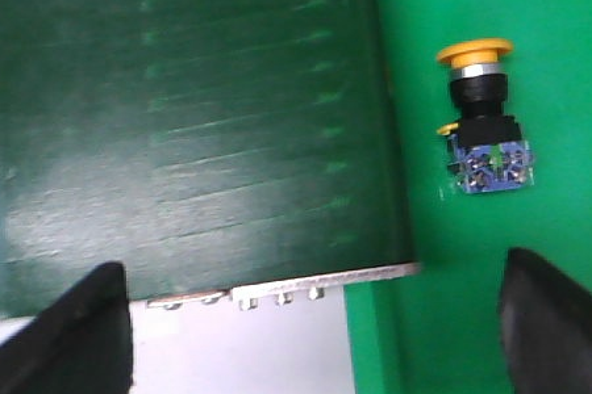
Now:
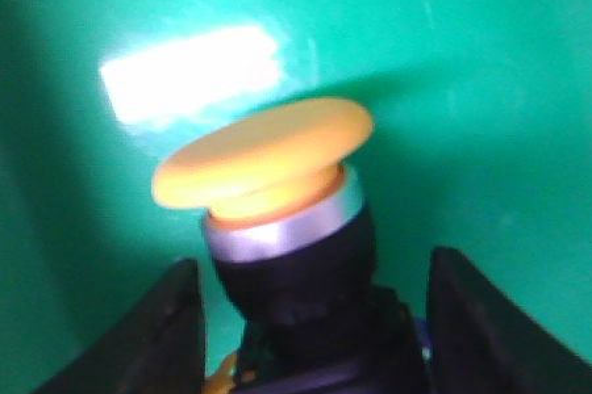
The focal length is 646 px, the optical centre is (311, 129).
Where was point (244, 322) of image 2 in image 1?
on the gripper
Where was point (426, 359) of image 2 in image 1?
on the gripper
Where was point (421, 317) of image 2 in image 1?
on the gripper
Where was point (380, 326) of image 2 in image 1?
on the gripper
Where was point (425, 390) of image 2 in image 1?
on the gripper
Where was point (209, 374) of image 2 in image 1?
on the gripper
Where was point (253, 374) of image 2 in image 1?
on the gripper
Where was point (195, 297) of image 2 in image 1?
on the gripper
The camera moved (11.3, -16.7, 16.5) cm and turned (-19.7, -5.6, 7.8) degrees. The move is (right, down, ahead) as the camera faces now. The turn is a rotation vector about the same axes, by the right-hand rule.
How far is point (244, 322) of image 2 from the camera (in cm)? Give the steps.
Same point in image 1: it moves with the camera, so can't triangulate
Depth ≈ 9.1 cm
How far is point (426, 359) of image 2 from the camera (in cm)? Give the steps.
Same point in image 1: it moves with the camera, so can't triangulate
Depth ≈ 7.9 cm
